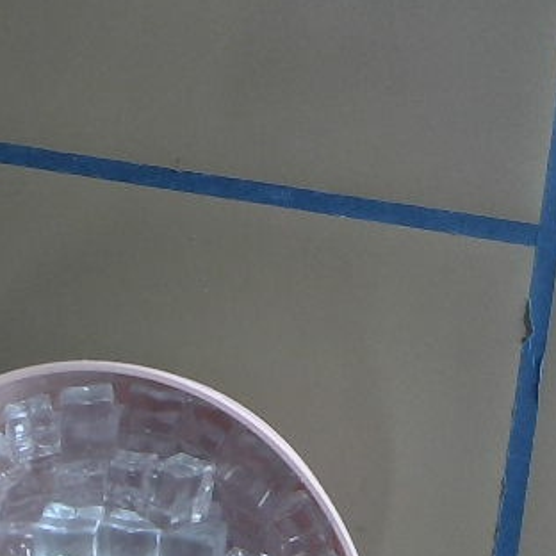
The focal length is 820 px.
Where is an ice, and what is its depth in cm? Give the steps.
Pixel: (129, 539)
Endpoints: (100, 550), (159, 550)
Apparent size = 159 - 100 = 59 px
Real size ≈ 2.3 cm
Depth = focal length · real size / apparent size = 820 · 2.3 / 59 = 32.0 cm
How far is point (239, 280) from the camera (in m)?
0.384
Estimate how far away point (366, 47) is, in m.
0.387
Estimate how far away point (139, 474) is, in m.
0.326
